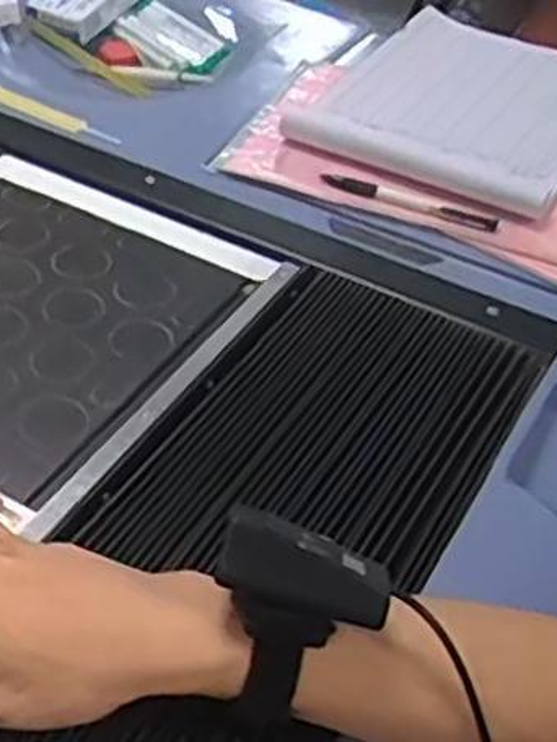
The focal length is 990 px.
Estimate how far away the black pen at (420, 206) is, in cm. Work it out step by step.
Opposite edges: (319, 176), (498, 227)
Physical span parallel to the image plane: about 14.0 cm
Apparent span = sqrt((498 - 319)^2 + (227 - 176)^2) = 186 px
Distance = focal length * physical span / apparent span = 990 * 14.0 / 186 = 74.5 cm
